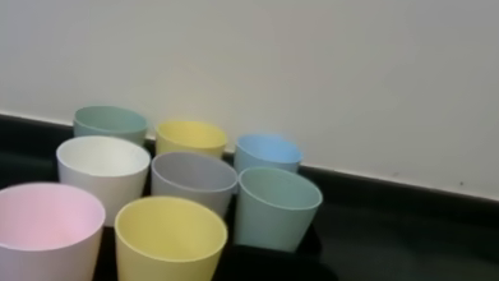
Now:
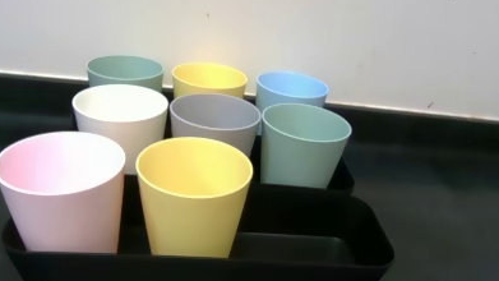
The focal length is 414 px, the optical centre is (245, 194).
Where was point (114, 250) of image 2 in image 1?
out of view
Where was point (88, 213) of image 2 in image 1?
[63, 270]
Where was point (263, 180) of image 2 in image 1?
[236, 241]
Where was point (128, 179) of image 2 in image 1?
[105, 234]
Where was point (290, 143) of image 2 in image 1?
[264, 208]
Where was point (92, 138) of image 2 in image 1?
[73, 192]
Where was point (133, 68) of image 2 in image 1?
[118, 120]
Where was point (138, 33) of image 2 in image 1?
[126, 87]
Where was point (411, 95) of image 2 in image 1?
[379, 163]
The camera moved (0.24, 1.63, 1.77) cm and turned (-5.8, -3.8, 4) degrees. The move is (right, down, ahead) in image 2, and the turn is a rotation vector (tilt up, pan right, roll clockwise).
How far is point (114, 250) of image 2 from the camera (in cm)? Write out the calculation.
Same point in image 1: out of view, so can't triangulate
Estimated depth ≈ 30.1 cm
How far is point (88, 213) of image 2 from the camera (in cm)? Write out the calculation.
Same point in image 1: (63, 270)
Lens distortion: small
With the camera's turn undone = (63, 270) rotated by (5.8, 3.8, -4) degrees = (101, 237)
Shift in y = 237 - 213 = 24 px
Pixels from centre = 237 - 194 = 43 px
Depth = (focal length * move down - pixels from centre * move ahead) / shift = (414 * 1.63 - 43 * 1.77) / 24 = (674.82 - 76.11) / 24 = 598.71 / 24 = 24.9 cm
